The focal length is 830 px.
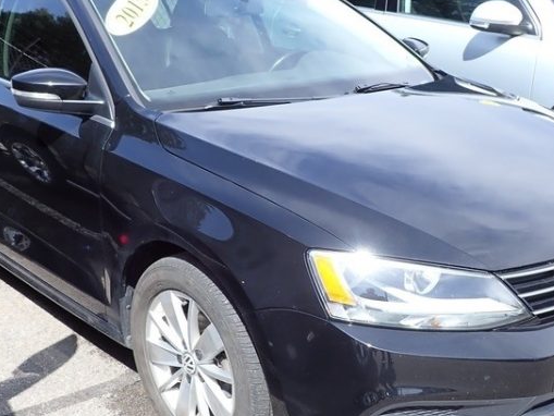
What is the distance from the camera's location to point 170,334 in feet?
9.47

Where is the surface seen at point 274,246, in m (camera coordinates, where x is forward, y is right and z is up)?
(2.44, -0.01, -0.11)

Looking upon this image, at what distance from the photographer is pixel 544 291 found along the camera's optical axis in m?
2.42

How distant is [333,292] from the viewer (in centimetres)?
234

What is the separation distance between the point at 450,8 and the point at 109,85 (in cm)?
333

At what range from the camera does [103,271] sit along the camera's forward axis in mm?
3156

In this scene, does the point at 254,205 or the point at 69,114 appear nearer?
the point at 254,205

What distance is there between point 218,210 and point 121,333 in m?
0.85

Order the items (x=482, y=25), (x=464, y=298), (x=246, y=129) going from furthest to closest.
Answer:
(x=482, y=25) > (x=246, y=129) > (x=464, y=298)

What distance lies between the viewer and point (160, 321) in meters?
2.91

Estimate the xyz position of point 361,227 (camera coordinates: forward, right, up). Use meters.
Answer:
(2.40, 0.24, -0.06)

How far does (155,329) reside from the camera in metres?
2.95

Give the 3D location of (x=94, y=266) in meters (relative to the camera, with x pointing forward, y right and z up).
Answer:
(3.21, -0.71, -0.23)

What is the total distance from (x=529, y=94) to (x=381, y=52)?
5.50 feet

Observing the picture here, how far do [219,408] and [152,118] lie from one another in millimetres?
1046

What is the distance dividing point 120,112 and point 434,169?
1161mm

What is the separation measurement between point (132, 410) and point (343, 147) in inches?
53.2

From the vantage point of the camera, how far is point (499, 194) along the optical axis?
2642 mm

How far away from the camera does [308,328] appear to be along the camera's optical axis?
2362 mm

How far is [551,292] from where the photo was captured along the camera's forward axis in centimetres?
244

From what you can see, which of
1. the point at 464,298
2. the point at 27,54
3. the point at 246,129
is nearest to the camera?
the point at 464,298

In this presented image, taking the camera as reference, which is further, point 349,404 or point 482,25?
point 482,25
